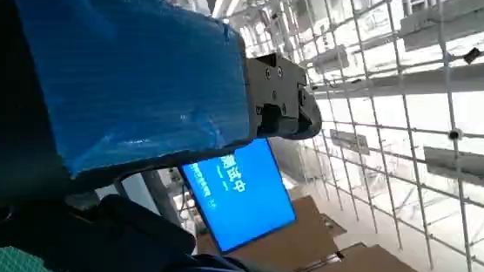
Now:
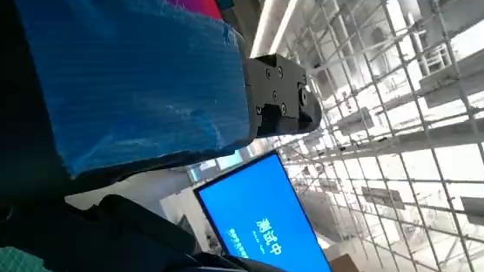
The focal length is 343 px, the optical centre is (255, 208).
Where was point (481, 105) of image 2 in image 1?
[458, 53]
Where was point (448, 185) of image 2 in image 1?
[414, 133]
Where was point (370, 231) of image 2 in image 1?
[334, 174]
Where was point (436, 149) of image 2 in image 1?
[407, 96]
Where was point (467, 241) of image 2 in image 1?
[422, 190]
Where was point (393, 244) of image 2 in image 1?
[355, 188]
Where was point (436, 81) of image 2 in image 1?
[417, 22]
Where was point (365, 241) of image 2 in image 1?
[328, 183]
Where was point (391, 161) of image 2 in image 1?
[362, 105]
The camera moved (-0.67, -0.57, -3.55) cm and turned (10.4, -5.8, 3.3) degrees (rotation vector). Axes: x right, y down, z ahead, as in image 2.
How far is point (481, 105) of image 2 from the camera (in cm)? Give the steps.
Same point in image 1: (458, 53)
Lens distortion: small
Without the rotation = (458, 53) rotated by (-10.4, 5.8, -3.3) degrees = (484, 104)
Shift in x = 484 − 481 = 3 px, too small to triangulate
Depth ≈ 269.8 cm
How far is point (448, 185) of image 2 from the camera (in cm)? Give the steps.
Same point in image 1: (414, 133)
Lens distortion: small
Without the rotation = (414, 133) rotated by (-10.4, 5.8, -3.3) degrees = (451, 184)
Shift in x = 451 − 448 = 3 px, too small to triangulate
Depth ≈ 340.6 cm
